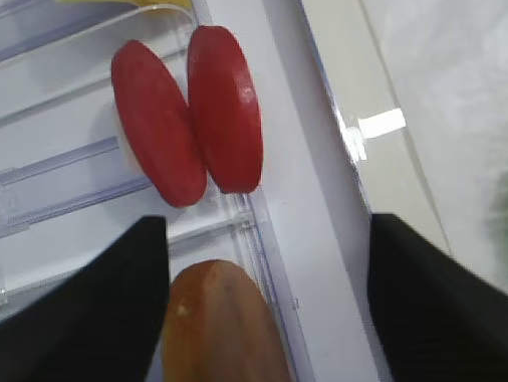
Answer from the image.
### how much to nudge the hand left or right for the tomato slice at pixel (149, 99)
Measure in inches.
Left 2.1 in

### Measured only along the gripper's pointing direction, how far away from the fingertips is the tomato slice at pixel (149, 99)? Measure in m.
Roughly 0.117 m

